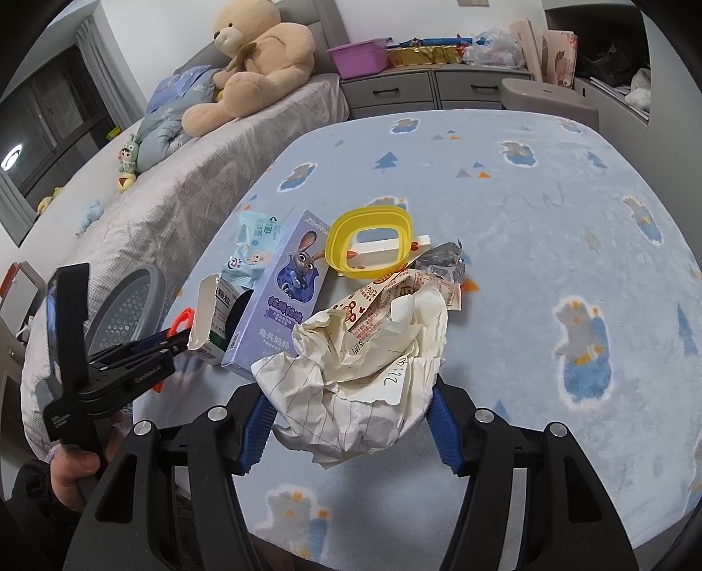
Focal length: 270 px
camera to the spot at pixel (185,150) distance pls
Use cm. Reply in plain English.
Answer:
Somewhere near 86.0 centimetres.
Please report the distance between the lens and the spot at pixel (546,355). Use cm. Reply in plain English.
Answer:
14.7 centimetres, roughly.
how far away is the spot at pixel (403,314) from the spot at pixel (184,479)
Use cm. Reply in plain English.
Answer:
It's about 22.1 centimetres.
